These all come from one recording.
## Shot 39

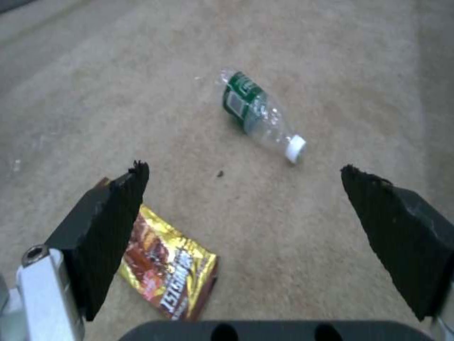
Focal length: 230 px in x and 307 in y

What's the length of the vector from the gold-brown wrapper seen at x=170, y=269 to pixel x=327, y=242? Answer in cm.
20.5
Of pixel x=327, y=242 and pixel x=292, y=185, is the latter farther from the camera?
Yes
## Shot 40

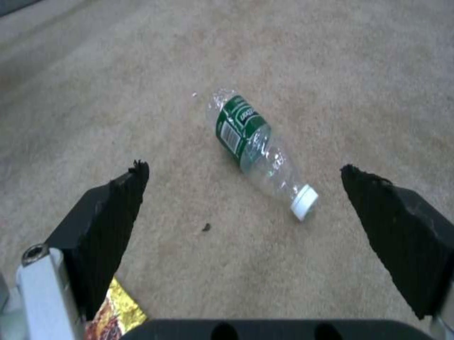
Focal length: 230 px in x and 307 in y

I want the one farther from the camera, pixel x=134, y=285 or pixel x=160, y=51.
pixel x=160, y=51
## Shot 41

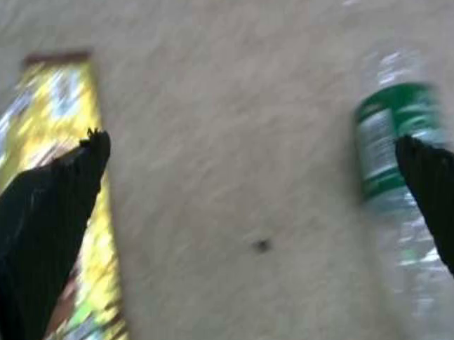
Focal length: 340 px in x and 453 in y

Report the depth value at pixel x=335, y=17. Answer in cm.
34.3
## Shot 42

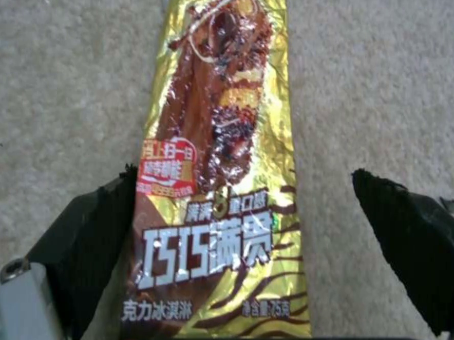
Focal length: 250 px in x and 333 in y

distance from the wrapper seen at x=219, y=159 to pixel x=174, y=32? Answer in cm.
5.7
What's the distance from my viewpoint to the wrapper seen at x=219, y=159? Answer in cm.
11.3
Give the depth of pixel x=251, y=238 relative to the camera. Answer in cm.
10.5
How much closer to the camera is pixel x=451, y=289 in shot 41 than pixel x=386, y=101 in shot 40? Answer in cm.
14.9
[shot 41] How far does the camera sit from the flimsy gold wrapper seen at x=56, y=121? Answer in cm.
24.7
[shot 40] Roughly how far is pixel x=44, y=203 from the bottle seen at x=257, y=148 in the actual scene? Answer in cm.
30.1
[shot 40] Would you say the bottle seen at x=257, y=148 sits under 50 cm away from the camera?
Yes
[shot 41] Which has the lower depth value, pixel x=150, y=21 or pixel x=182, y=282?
pixel x=182, y=282
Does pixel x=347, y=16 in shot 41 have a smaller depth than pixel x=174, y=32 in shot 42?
No
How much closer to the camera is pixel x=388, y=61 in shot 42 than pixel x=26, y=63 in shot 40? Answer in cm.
36.1
